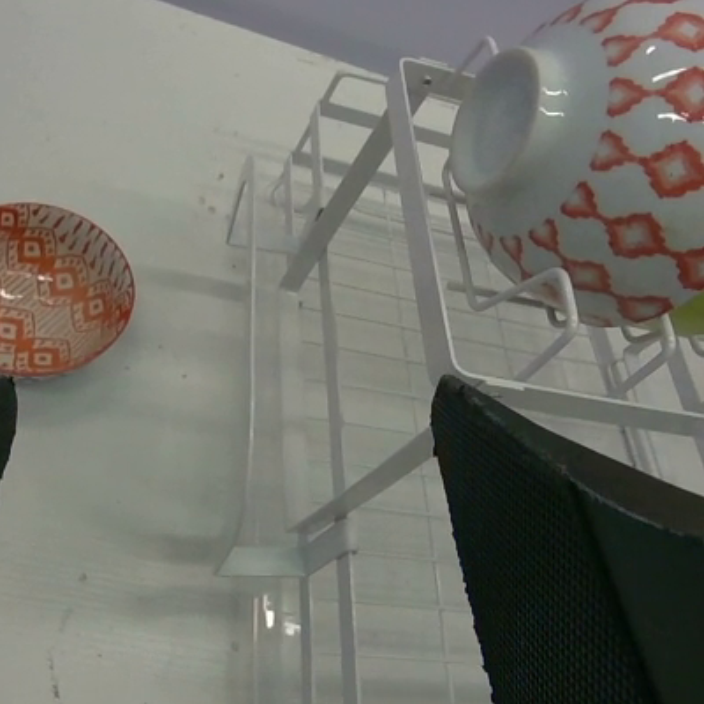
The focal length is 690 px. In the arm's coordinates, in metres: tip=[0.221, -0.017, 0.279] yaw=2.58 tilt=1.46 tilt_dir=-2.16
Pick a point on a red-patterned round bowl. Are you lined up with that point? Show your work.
Red-patterned round bowl: at (25, 280)
Going straight down, the gripper lands at: (83, 642)
Gap right in the picture: about -0.068 m
Gap up in the picture: about 0.208 m
Picture right, in the arm's axes = (cos(yaw), sin(yaw)) = (cos(2.58), sin(2.58)) = (-0.846, 0.533)
Picture up, in the arm's axes = (-sin(yaw), cos(yaw)) = (-0.533, -0.846)
Move = gap right * picture right + gap up * picture up = -0.068 * (-0.846, 0.533) + 0.208 * (-0.533, -0.846) = (-0.053, -0.212) m
Target = tip + move = (0.221, -0.017) + (-0.053, -0.212) = (0.168, -0.229) m
Length of the move = sqrt((-0.053)^2 + (-0.212)^2) = 0.219 m
Lined up (within 0.02 m)? 0.219 >= 0.02, so no
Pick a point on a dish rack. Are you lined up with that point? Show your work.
Dish rack: at (377, 296)
Going straight down, the gripper lands at: (83, 642)
Gap right in the picture: about 0.192 m
Gap up in the picture: about 0.260 m
Picture right, in the arm's axes = (cos(yaw), sin(yaw)) = (cos(2.58), sin(2.58)) = (-0.846, 0.533)
Picture up, in the arm's axes = (-sin(yaw), cos(yaw)) = (-0.533, -0.846)
Move = gap right * picture right + gap up * picture up = 0.192 * (-0.846, 0.533) + 0.260 * (-0.533, -0.846) = (-0.301, -0.118) m
Target = tip + move = (0.221, -0.017) + (-0.301, -0.118) = (-0.080, -0.135) m
Length of the move = sqrt((-0.301)^2 + (-0.118)^2) = 0.323 m
Lined up (within 0.02 m)? 0.323 >= 0.02, so no
